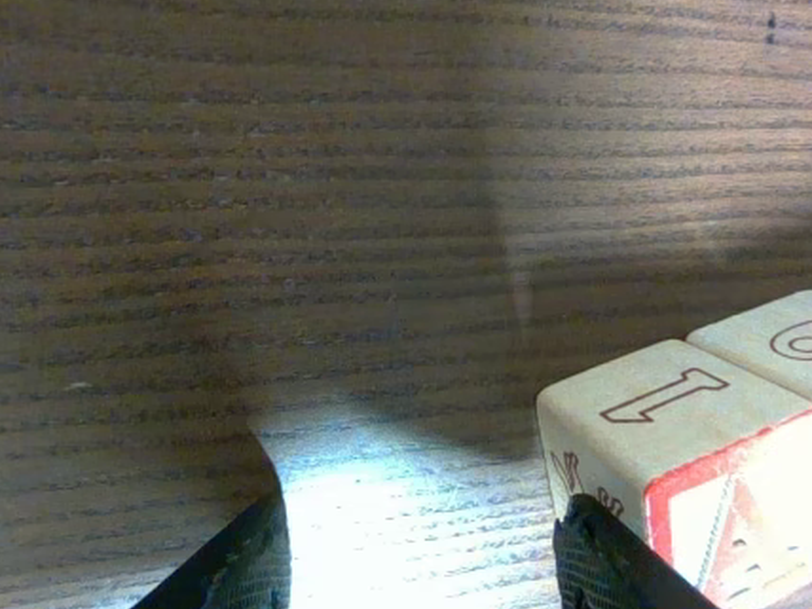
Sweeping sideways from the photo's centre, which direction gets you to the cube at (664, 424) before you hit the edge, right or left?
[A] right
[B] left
A

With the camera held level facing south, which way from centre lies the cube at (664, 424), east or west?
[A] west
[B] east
A

